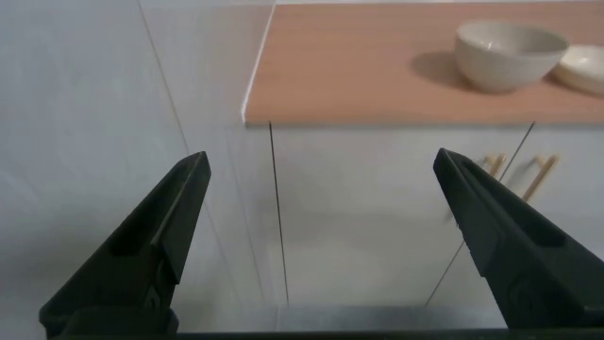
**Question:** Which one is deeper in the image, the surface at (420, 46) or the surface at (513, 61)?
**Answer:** the surface at (420, 46)

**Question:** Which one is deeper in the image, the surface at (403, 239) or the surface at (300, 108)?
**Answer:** the surface at (403, 239)

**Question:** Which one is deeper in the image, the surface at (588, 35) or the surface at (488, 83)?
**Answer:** the surface at (588, 35)

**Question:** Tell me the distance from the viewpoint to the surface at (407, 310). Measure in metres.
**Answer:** 0.930 metres

